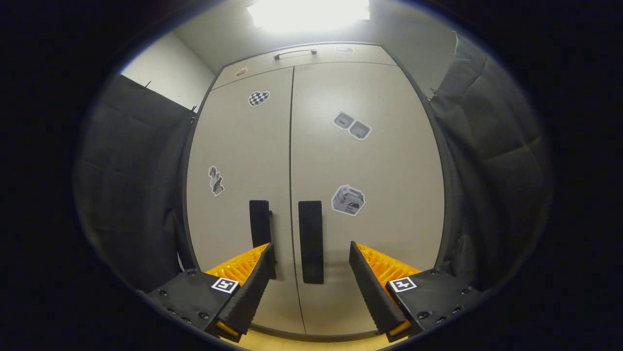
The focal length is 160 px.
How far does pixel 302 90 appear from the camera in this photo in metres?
0.26

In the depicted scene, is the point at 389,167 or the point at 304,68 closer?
the point at 389,167

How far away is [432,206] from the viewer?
193 millimetres

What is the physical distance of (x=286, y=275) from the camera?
0.22 metres

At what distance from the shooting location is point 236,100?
0.28 meters

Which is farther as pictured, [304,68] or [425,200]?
[304,68]

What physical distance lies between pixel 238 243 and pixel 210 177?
0.15m

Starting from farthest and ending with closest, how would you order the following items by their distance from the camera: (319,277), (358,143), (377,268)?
(358,143) → (319,277) → (377,268)

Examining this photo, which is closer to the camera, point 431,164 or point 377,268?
point 377,268

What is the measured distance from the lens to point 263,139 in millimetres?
254

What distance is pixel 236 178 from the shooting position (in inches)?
9.90

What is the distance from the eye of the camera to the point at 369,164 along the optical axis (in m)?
0.22

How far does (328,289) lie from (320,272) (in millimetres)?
70

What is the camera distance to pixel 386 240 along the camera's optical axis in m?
0.20

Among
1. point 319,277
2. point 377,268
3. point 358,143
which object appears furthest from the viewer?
point 358,143

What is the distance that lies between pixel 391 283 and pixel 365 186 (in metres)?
0.17

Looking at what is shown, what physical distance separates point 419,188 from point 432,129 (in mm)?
123

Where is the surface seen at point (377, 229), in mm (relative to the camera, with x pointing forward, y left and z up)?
(205, -95, -83)

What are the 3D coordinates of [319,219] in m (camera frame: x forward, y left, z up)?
(0.190, -0.007, -0.056)

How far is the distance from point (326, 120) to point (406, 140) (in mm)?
135

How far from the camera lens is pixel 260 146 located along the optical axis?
0.829ft

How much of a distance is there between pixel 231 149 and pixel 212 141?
0.208 feet

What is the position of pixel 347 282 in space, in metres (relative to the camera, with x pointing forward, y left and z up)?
(0.201, -0.056, -0.192)
